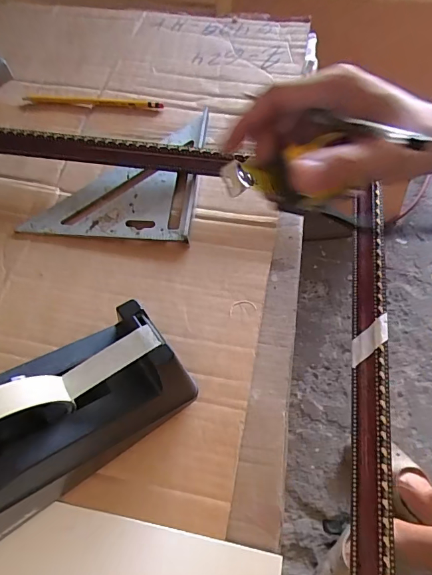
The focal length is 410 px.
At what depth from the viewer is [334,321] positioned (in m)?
1.206

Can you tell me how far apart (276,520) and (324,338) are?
91.4cm

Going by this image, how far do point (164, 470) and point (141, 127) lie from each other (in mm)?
393

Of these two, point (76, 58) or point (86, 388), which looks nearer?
point (86, 388)

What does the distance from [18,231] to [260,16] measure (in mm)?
458

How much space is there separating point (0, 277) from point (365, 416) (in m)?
0.359

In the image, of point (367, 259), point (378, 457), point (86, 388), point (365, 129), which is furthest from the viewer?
point (367, 259)

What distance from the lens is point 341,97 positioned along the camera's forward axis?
0.248 metres

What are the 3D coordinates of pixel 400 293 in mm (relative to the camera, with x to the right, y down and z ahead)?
(553, 17, 1244)

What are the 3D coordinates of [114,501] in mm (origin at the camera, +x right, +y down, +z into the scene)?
(-77, 163, 315)

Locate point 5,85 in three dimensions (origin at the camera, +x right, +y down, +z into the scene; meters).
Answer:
(-0.284, -0.273, 0.559)

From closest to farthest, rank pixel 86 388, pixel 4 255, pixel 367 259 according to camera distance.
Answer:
1. pixel 86 388
2. pixel 367 259
3. pixel 4 255

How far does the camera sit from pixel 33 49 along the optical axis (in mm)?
594

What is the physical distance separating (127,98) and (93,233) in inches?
8.70

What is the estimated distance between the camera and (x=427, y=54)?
3.856 ft

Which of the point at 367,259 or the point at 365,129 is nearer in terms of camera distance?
the point at 365,129

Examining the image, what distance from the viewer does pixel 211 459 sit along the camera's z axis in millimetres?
324

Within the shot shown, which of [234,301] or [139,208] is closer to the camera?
[234,301]

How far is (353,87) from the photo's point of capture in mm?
246

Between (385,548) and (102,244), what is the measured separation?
13.78 inches

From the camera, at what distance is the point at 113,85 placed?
54.9 cm

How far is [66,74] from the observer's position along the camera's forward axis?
0.559 metres

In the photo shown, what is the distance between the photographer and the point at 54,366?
287 millimetres
